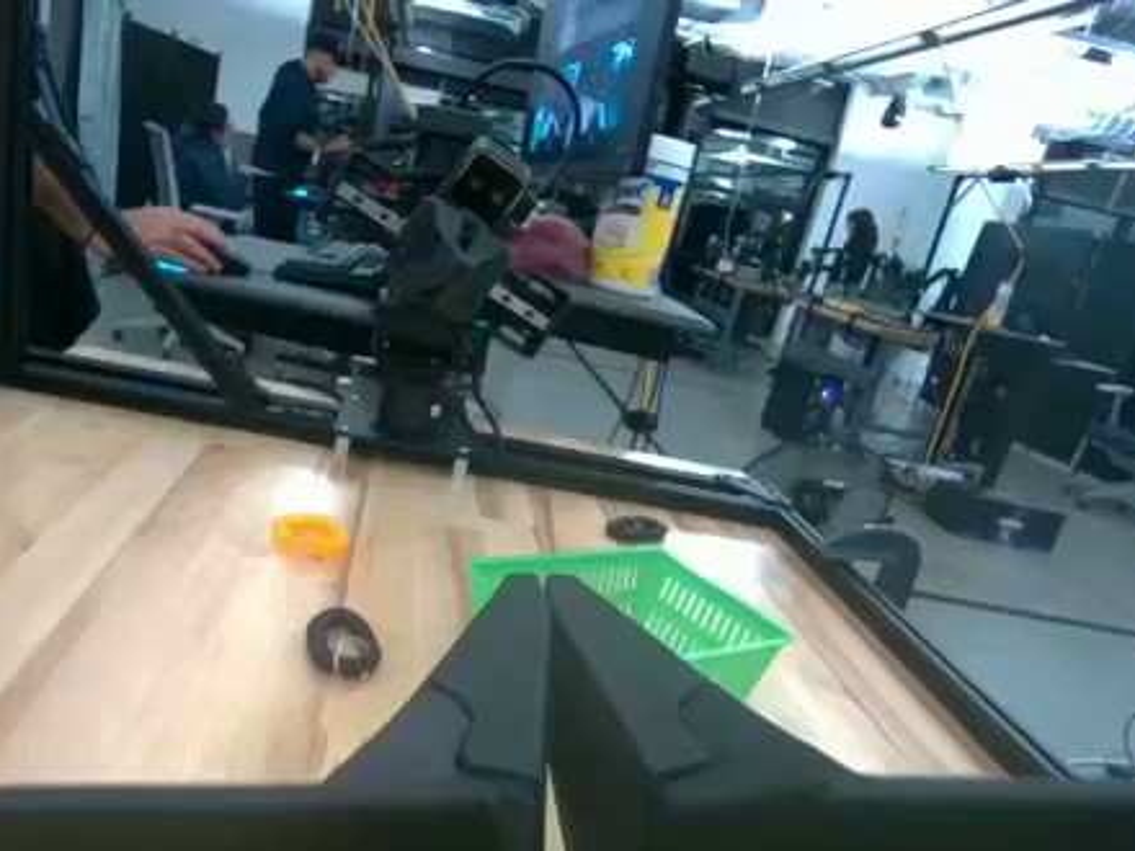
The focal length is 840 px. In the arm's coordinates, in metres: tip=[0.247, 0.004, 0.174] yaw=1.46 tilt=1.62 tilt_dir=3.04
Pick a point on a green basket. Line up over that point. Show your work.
Green basket: pixel (705, 622)
Spot straight below the gripper: below the picture
Error right in the picture: about 0.169 m
Error up in the picture: about 0.348 m
Picture right, in the arm's axes = (cos(yaw), sin(yaw)) = (cos(1.46), sin(1.46)) = (0.111, 0.994)
Picture up, in the arm's axes = (-sin(yaw), cos(yaw)) = (-0.994, 0.111)
Move = error right * picture right + error up * picture up = 0.169 * (0.111, 0.994) + 0.348 * (-0.994, 0.111) = (-0.327, 0.207) m
New position = tip + move = (0.247, 0.004) + (-0.327, 0.207) = (-0.080, 0.211) m
Distance to move = sqrt((-0.327)^2 + 0.207^2) = 0.387 m
Lined up to begin with (within 0.02 m)? 0.387 >= 0.02, so no
